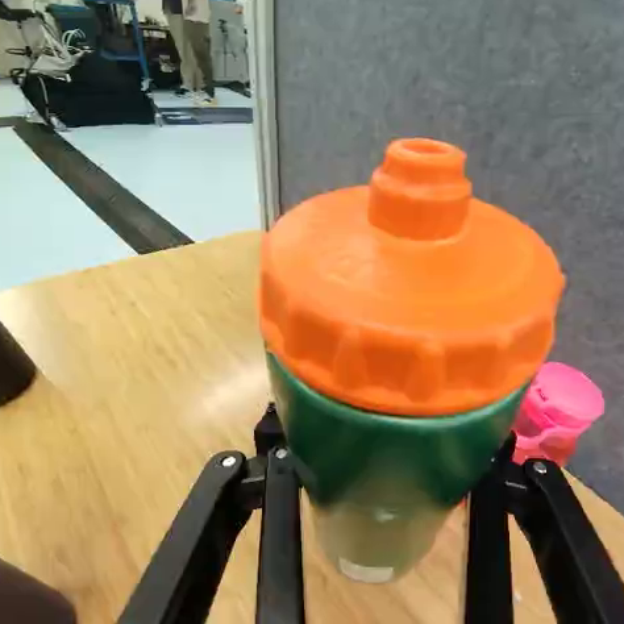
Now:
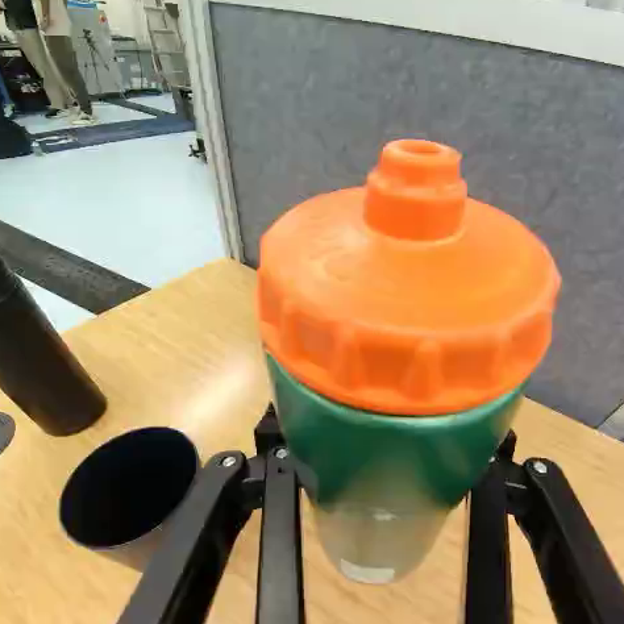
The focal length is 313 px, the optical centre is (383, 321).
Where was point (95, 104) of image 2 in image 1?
[218, 89]
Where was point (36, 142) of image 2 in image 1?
[159, 115]
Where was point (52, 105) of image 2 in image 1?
[183, 86]
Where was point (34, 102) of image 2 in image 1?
[169, 80]
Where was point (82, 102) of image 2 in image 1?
[208, 85]
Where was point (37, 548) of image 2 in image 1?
out of view
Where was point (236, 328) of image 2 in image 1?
[232, 315]
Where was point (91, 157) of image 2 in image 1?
[202, 134]
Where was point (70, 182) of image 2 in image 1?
[177, 152]
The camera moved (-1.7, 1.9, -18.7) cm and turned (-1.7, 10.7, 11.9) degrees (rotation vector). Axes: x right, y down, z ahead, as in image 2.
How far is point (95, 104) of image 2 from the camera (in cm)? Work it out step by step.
Match in image 1: (218, 89)
Lens distortion: too large to triangulate
Depth by eye: about 424.0 cm
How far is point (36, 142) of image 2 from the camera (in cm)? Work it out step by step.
Match in image 1: (159, 115)
Lens distortion: too large to triangulate
Depth by eye: about 283.6 cm
